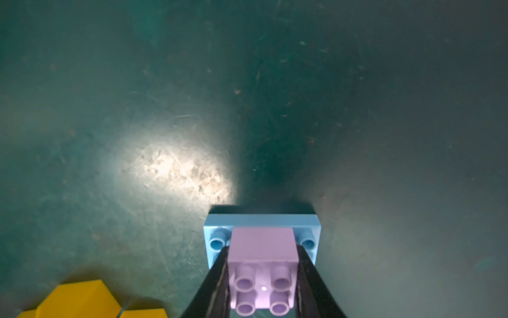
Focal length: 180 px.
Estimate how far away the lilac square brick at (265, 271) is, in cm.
7.9
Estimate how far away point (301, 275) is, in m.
0.08
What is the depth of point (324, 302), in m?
0.07
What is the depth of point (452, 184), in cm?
9.3
